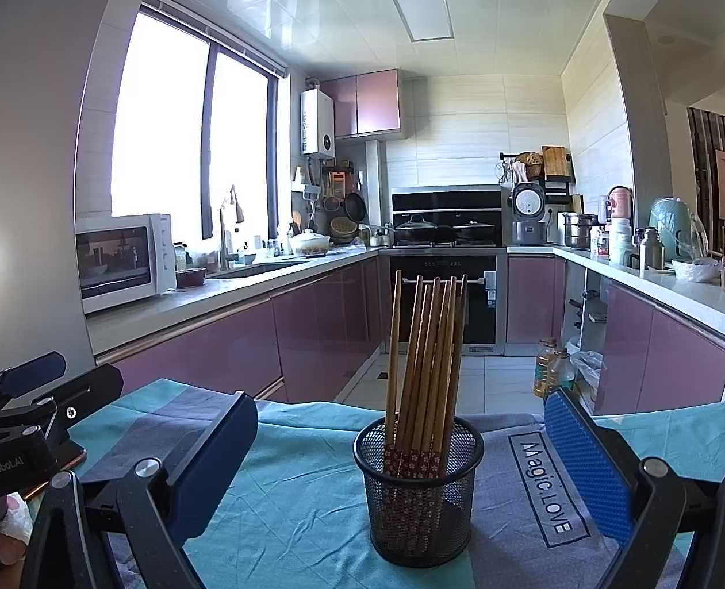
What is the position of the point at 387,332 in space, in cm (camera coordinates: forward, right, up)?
(257.3, 17.9, -27.7)

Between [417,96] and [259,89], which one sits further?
[417,96]

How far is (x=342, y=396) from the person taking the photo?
74.04 inches

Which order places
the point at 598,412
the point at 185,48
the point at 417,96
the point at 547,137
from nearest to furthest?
the point at 598,412, the point at 185,48, the point at 547,137, the point at 417,96

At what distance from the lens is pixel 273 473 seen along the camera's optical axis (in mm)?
320

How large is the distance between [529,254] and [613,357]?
3.872 feet

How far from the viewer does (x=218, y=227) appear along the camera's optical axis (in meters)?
1.643

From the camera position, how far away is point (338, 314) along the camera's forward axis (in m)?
1.841

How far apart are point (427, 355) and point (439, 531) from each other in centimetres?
13.3

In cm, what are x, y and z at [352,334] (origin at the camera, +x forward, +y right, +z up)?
(203.8, -6.1, -23.2)

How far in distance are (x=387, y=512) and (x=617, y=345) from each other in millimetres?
1227

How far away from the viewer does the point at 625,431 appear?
0.978 ft

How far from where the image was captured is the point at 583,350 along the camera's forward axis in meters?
1.489

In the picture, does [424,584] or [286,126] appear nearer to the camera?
[424,584]

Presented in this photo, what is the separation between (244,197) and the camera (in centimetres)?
214.3

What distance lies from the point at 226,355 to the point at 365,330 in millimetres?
1413

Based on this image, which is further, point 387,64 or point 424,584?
point 387,64

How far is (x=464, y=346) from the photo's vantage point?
2410 mm

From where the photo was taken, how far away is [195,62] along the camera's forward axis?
1487 millimetres

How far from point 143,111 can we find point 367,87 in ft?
6.048

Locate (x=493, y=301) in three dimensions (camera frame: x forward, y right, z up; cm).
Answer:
(228.1, 88.1, -5.1)

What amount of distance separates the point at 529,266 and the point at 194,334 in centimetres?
203.3

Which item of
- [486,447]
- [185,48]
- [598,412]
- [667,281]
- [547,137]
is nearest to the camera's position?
[486,447]
